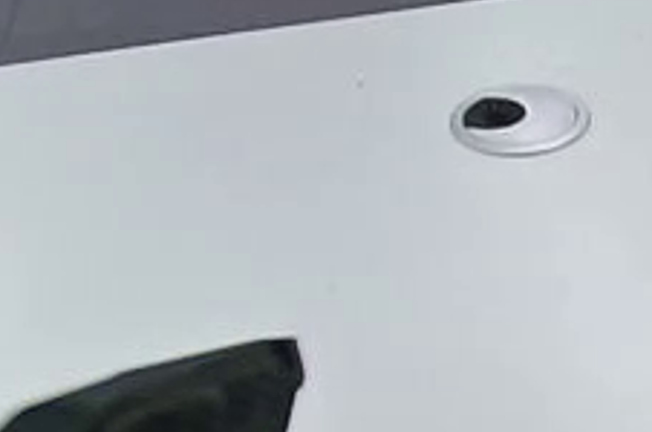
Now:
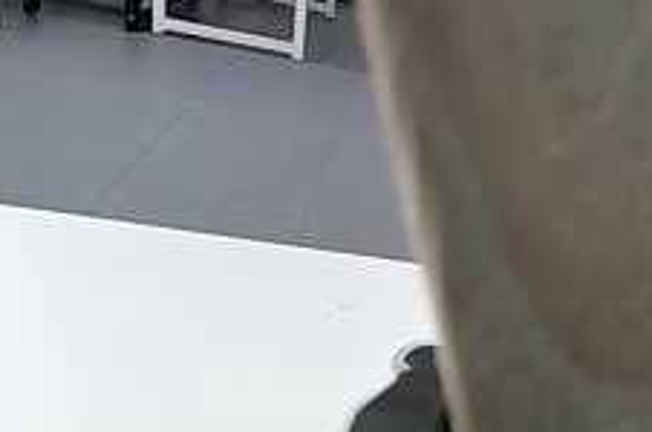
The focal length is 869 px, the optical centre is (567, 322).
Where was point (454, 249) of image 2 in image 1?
moved
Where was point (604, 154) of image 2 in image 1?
moved
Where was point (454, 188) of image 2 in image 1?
moved
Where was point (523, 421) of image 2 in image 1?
moved
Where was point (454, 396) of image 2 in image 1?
moved
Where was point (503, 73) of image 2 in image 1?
moved
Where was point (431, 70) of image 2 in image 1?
moved
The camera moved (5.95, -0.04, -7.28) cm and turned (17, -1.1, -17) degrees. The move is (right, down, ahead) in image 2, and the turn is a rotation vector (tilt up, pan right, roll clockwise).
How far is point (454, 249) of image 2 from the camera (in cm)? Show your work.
Match in image 1: it moved, so can't triangulate
Depth by eye ≈ 6.3 cm
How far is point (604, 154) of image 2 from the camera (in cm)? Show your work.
Match in image 1: it moved, so can't triangulate
Depth by eye ≈ 6.2 cm
